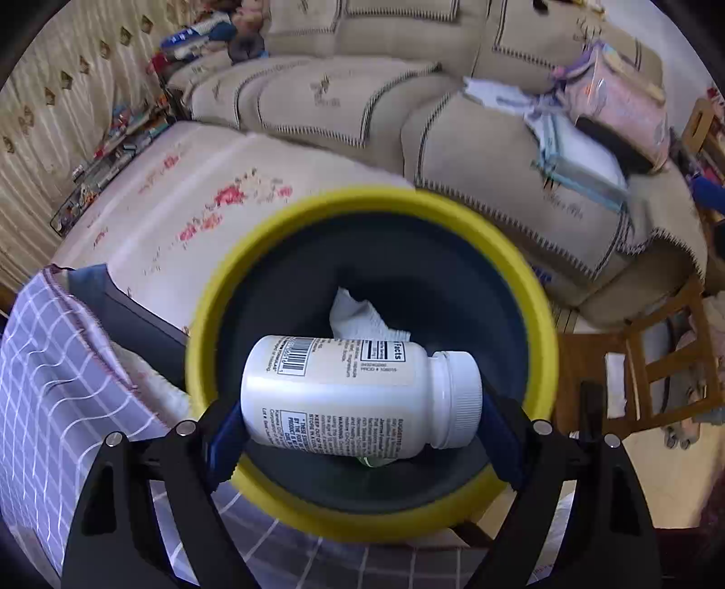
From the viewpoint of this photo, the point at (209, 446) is 6.4 centimetres away.
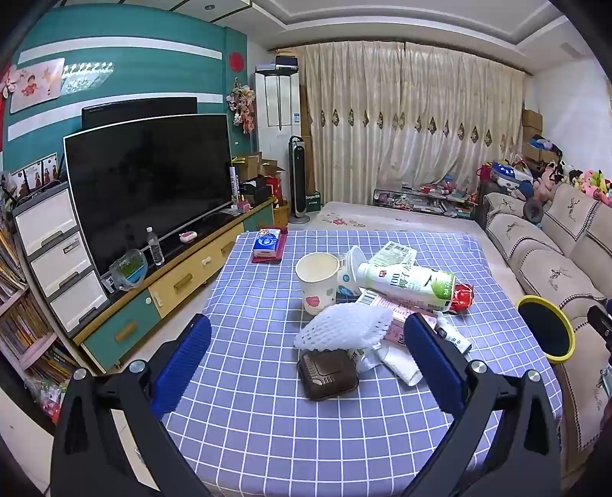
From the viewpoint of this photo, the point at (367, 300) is 32.4 centimetres away.
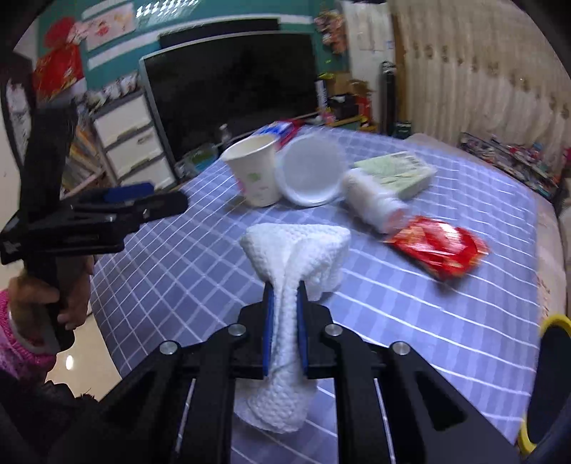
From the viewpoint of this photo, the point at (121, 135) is 85.3 centimetres away.
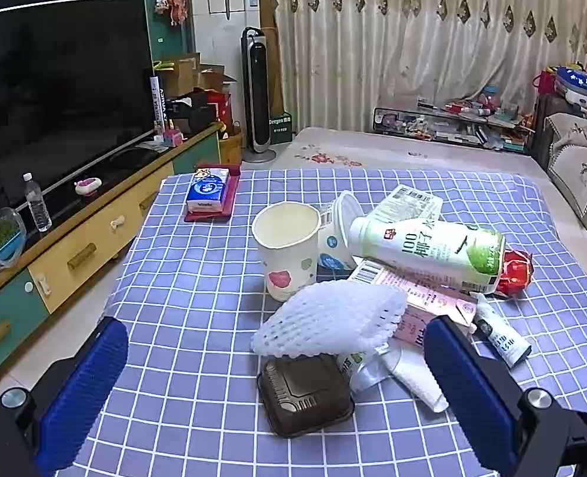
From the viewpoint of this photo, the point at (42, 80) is 114.5 centimetres away.
